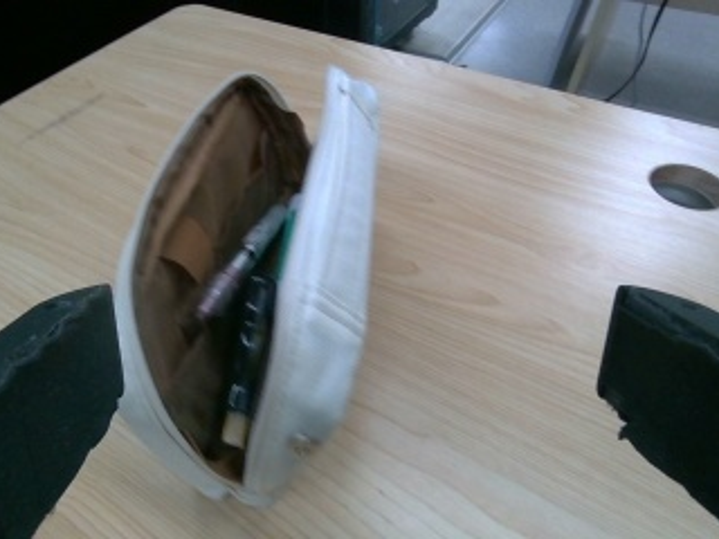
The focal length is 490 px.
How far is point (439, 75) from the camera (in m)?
0.450
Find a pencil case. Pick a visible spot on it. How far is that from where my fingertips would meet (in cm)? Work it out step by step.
Where the fingertips would meet: at (356, 297), depth ≈ 11.2 cm
Pencil case: at (241, 162), depth ≈ 26.8 cm
Ahead = object depth - fingertip depth = 26.8 - 11.2 = 15.6 cm
Right of the fingertips ≈ -5.1 cm
Down from the fingertips ≈ -6.5 cm
Distance = √(ahead² + right² + down²) = √(15.6² + (-5.1)² + (-6.5)²) = 17.7 cm
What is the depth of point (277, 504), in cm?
21.9
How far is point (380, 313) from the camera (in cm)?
28.3
